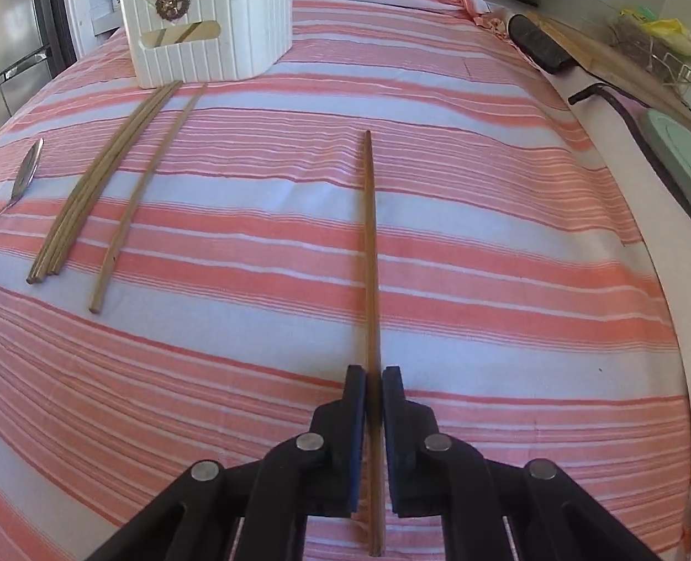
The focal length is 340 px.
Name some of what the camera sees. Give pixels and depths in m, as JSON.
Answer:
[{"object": "wooden board", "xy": [614, 58], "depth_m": 0.260}, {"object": "single wooden chopstick", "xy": [370, 235], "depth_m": 0.162}]

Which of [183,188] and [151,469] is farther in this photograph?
[183,188]

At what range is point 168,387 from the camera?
120 millimetres

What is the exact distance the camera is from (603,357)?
125mm

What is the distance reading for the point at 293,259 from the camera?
0.515 ft

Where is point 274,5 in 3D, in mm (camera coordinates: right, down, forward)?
(-74, -261, 240)

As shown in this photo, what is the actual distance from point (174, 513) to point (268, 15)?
0.350 meters

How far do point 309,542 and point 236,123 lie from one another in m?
0.253

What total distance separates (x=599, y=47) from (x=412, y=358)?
0.506m

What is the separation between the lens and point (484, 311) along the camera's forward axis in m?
0.143

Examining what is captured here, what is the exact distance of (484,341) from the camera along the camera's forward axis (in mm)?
135

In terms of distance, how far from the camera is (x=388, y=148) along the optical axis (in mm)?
207

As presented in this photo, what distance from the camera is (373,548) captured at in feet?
0.287

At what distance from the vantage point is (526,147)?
0.714ft

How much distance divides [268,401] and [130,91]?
1.202ft

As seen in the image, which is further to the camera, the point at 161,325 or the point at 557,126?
the point at 557,126

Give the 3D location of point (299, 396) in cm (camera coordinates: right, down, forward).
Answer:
(-1.8, 4.3, 12.2)

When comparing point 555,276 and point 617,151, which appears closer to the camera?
point 555,276
